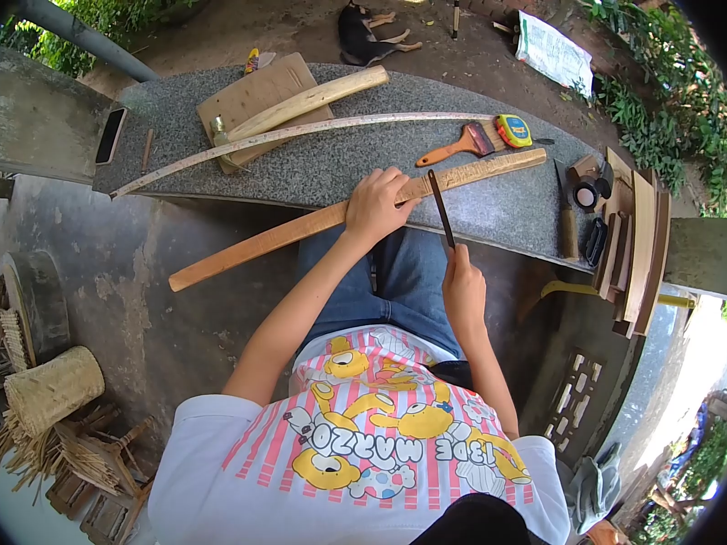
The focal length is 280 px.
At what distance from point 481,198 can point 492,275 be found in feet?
2.396

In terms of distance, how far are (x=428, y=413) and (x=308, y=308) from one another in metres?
0.220

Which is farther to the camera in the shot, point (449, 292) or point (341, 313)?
point (341, 313)

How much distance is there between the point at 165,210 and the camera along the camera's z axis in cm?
100.8

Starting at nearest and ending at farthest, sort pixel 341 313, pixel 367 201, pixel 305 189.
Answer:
pixel 367 201 < pixel 305 189 < pixel 341 313

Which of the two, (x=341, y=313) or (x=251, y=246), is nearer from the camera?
(x=251, y=246)

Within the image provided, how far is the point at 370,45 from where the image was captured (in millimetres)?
1264

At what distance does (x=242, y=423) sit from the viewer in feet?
0.773

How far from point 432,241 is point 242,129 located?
404 millimetres

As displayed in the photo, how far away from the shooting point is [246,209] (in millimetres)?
989

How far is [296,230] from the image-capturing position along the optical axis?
0.427 m

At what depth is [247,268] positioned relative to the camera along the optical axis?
1017 mm

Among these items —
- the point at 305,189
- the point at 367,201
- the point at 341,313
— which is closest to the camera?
the point at 367,201

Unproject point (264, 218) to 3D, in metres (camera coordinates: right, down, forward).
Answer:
(-0.376, -0.206, 1.001)

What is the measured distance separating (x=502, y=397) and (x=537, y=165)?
43.3 cm

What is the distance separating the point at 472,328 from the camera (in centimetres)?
36.8

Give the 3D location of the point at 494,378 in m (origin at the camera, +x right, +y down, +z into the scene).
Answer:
(0.204, 0.161, 0.372)

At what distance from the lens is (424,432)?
22.2 cm

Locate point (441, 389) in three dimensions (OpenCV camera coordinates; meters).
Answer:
(0.086, 0.128, 0.277)

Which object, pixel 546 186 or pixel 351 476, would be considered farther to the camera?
pixel 546 186

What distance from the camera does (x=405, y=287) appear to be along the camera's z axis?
0.537m

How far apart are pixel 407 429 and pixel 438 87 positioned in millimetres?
557

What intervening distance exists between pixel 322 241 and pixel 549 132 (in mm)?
552
